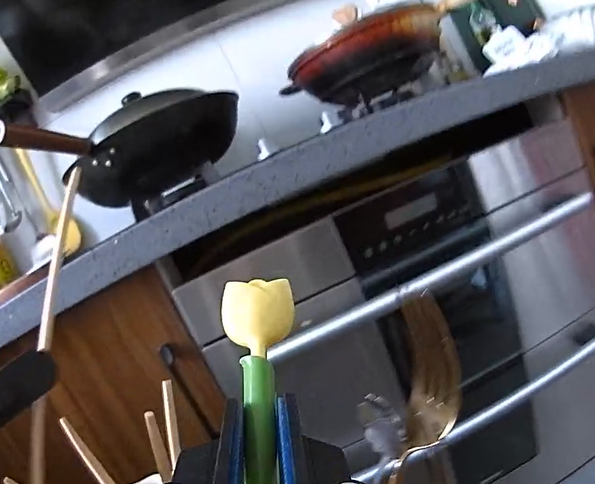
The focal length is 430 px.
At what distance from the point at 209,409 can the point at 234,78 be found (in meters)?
0.79

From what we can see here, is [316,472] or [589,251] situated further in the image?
[589,251]

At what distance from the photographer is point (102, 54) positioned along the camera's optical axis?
0.88 m

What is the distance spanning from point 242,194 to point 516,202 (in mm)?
347

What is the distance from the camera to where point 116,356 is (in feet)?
1.52

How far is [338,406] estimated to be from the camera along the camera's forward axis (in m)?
0.51

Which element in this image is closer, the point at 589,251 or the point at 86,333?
the point at 86,333

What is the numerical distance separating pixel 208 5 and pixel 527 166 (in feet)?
2.59

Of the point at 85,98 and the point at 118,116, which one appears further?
the point at 85,98

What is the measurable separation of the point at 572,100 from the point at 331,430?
575 millimetres

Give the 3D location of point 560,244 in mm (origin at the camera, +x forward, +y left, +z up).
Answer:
(521, -367, 10)

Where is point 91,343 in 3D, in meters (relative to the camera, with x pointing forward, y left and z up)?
(0.460, 0.245, -0.116)

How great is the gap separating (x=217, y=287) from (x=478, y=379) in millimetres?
369

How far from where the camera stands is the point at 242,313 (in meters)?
0.14

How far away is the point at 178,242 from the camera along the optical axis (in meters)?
0.44

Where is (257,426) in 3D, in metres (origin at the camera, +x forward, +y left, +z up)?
(0.107, 0.010, -0.049)

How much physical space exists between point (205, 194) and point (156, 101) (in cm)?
29.6

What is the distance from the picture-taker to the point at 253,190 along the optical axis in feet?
1.44

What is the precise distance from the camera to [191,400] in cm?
46.2

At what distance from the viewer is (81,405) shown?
0.46 m

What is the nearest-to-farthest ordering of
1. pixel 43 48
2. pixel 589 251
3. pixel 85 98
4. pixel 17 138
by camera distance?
pixel 17 138, pixel 589 251, pixel 43 48, pixel 85 98

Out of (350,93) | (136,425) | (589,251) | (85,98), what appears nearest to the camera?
(136,425)

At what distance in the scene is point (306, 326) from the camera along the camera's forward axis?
48.9 cm
